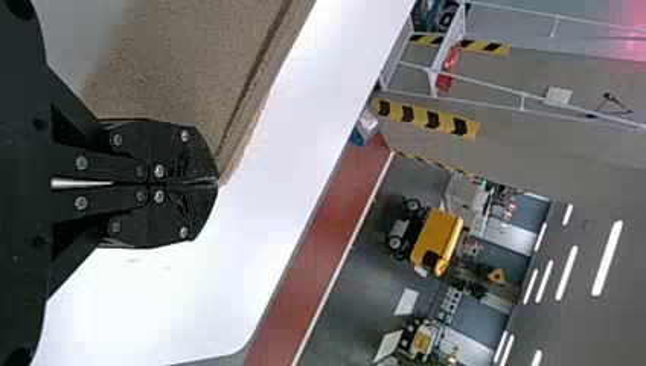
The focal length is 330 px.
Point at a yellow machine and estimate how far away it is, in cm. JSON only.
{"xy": [436, 243], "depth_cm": 391.8}
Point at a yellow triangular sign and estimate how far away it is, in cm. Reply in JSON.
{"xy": [502, 281], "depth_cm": 356.4}
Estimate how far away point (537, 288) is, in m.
9.531
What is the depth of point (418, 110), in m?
2.349
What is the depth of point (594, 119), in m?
1.883
